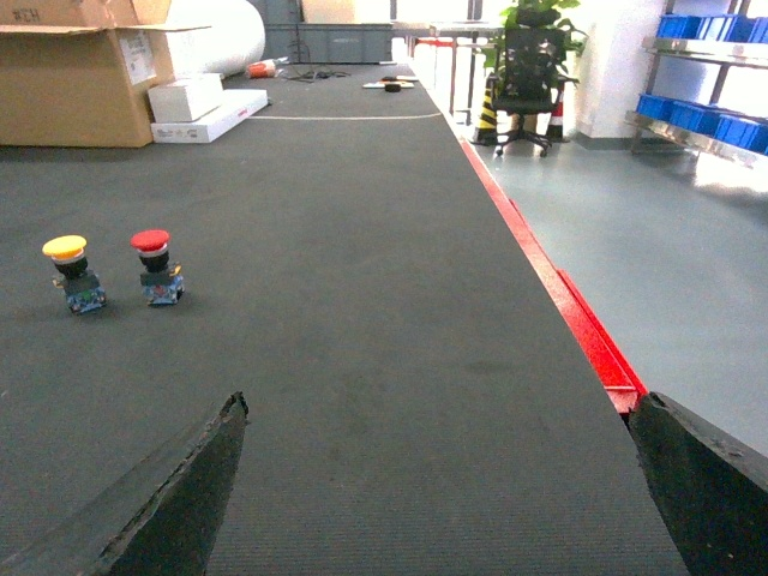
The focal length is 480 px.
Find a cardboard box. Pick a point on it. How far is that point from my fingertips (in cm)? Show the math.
Where the fingertips would meet: at (434, 406), depth ≈ 10.1 cm
Cardboard box: at (187, 99), depth ≈ 113.5 cm
Ahead = object depth - fingertip depth = 113.5 - 10.1 = 103.4 cm
Right of the fingertips ≈ -49.1 cm
Down from the fingertips ≈ -49.3 cm
Straight-line distance = sqrt(ahead^2 + right^2 + down^2) = sqrt(103.4^2 + (-49.1)^2 + (-49.3)^2) = 124.6 cm
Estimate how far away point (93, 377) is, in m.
0.43
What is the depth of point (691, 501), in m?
0.08
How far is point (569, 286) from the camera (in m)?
0.59
